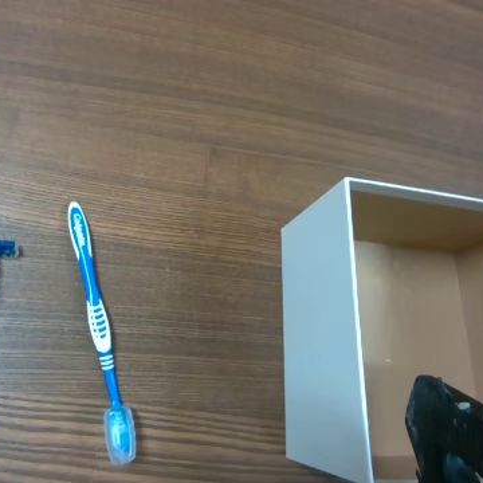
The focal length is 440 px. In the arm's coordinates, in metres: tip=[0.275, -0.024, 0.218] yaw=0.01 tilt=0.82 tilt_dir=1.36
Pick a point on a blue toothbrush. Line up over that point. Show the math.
Blue toothbrush: pixel (117, 415)
Going straight down, the gripper lands at: (121, 395)
Gap right in the image ≈ -0.002 m
Gap up in the image ≈ -0.012 m
Image right, in the arm's axes = (cos(yaw), sin(yaw)) = (cos(0.01), sin(0.01)) = (1.000, 0.010)
Image up, in the arm's axes = (-sin(yaw), cos(yaw)) = (-0.010, 1.000)
Move = gap right · image right + gap up · image up = -0.002 · (1.000, 0.010) + (-0.012) · (-0.010, 1.000) = (-0.002, -0.012) m
Goal = tip + move = (0.275, -0.024) + (-0.002, -0.012) = (0.273, -0.036) m
Length of the move = √((-0.002)² + (-0.012)²) = 0.012 m
Already lined up (within 0.02 m)? 0.012 < 0.02, so yes
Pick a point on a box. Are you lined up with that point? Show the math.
Box: pixel (431, 290)
Going straight down, the gripper lands at: (121, 395)
Gap right in the image ≈ 0.276 m
Gap up in the image ≈ 0.094 m
Image right, in the arm's axes = (cos(yaw), sin(yaw)) = (cos(0.01), sin(0.01)) = (1.000, 0.010)
Image up, in the arm's axes = (-sin(yaw), cos(yaw)) = (-0.010, 1.000)
Move = gap right · image right + gap up · image up = 0.276 · (1.000, 0.010) + 0.094 · (-0.010, 1.000) = (0.275, 0.097) m
Goal = tip + move = (0.275, -0.024) + (0.275, 0.097) = (0.550, 0.073) m
Length of the move = √(0.275² + 0.097²) = 0.292 m
Lined up (within 0.02 m)? 0.292 ≥ 0.02, so no
